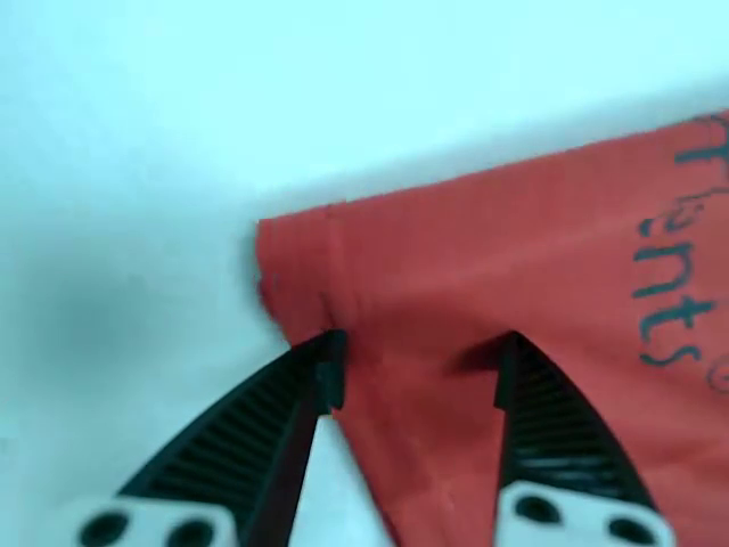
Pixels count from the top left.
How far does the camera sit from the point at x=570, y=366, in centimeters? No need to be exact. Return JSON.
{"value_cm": 14}
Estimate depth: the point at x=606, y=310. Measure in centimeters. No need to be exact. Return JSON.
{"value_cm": 13}
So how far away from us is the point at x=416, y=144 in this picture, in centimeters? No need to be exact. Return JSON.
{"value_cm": 13}
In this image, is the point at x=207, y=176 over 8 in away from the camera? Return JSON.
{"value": false}
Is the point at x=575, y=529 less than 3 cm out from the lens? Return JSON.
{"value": false}
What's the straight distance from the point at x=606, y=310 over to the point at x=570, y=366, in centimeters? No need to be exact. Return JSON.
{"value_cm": 2}
